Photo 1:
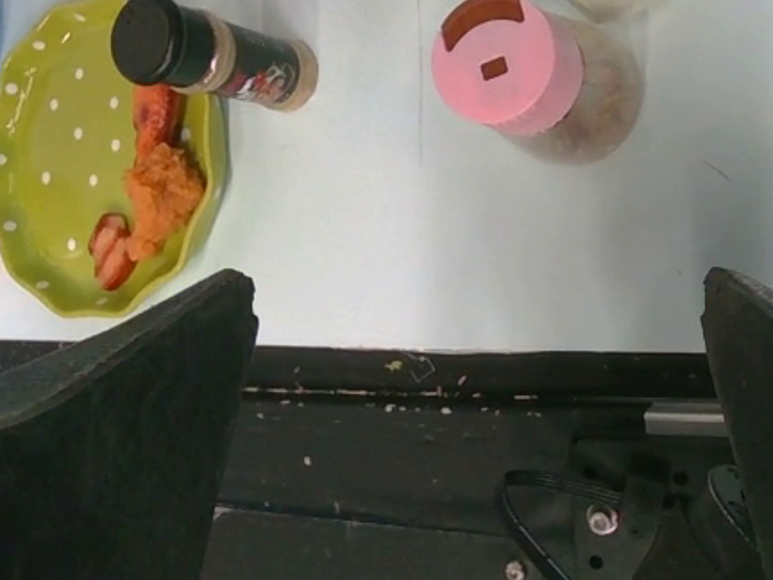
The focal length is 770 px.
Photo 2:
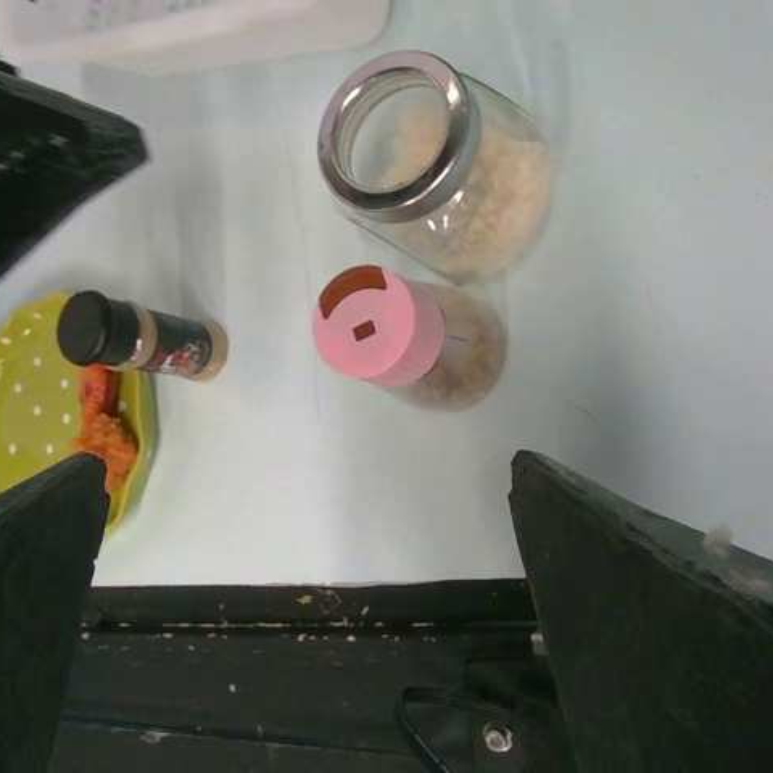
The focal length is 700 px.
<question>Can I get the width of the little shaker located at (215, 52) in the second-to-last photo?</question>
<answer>3.5 centimeters</answer>
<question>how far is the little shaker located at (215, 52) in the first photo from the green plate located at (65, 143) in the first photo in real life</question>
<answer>19.8 centimeters</answer>
